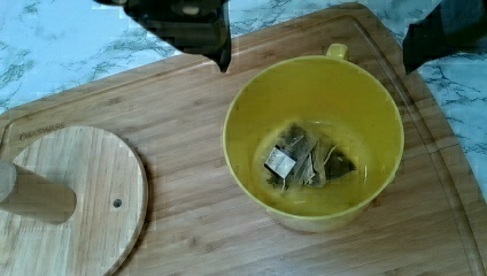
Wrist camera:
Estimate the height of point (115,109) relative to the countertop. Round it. About 0.02 m.
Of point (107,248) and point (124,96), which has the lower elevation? Point (124,96).
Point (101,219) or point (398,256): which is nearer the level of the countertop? Point (398,256).
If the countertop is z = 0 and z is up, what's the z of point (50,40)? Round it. About 0.00 m.
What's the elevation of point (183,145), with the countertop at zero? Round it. About 0.02 m.
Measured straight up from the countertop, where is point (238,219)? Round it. About 0.02 m.
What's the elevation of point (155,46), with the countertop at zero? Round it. About 0.00 m.
